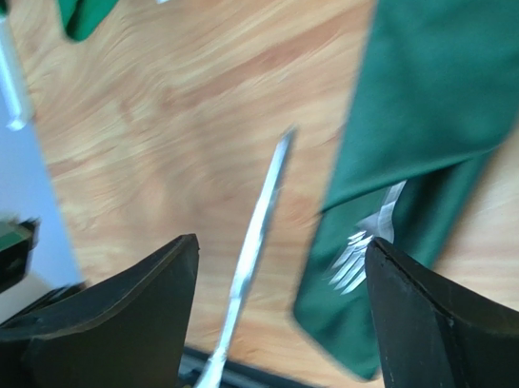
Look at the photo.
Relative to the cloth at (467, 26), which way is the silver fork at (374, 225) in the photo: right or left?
left
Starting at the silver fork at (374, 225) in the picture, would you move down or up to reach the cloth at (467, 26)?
up
